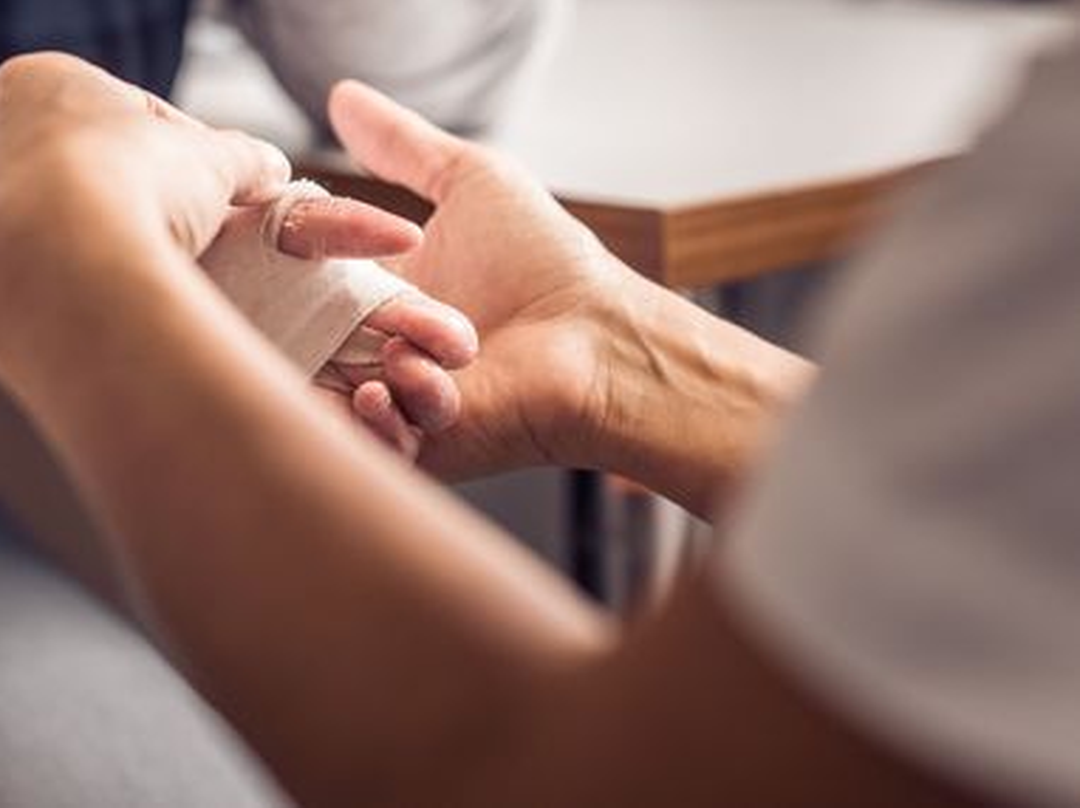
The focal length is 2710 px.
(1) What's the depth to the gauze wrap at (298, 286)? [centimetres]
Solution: approximately 69.6 cm
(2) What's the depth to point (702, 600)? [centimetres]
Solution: approximately 47.4 cm
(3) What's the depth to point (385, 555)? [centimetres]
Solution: approximately 51.0 cm
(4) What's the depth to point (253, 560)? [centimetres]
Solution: approximately 51.7 cm
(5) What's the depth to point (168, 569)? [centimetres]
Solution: approximately 52.6 cm
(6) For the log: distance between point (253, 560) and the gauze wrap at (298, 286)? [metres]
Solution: approximately 0.190 m
